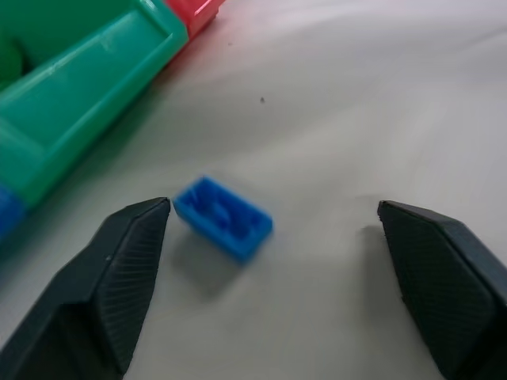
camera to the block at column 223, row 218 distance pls Approximately 10.4 cm.
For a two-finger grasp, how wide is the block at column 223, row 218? Approximately 1.7 cm.
